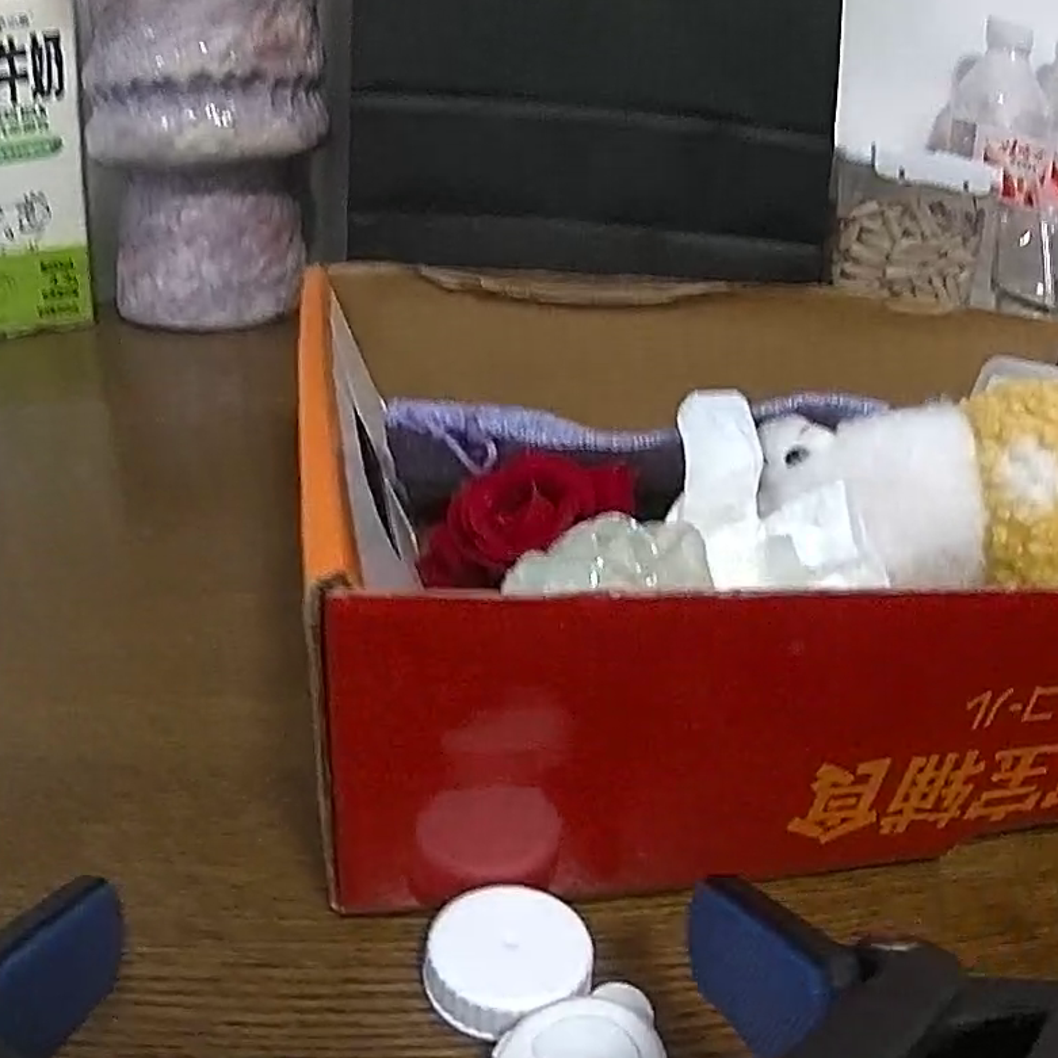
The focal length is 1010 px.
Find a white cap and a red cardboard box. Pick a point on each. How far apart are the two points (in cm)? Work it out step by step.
White cap: at (508, 959), depth ≈ 16.4 cm
Red cardboard box: at (824, 736), depth ≈ 16.6 cm
Offset across the image ≈ 6.7 cm
Depth offset = 16.6 − 16.4 = 0.2 cm
Total distance = √(offset across the image² + depth offset²) = √(6.7² + 0.2²) = 6.7 cm
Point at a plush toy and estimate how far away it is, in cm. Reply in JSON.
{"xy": [959, 492], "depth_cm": 22.2}
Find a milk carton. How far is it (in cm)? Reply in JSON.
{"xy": [18, 153], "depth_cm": 48.1}
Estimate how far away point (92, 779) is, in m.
0.220
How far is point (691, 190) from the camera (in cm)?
47.4
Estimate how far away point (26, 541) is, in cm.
31.8
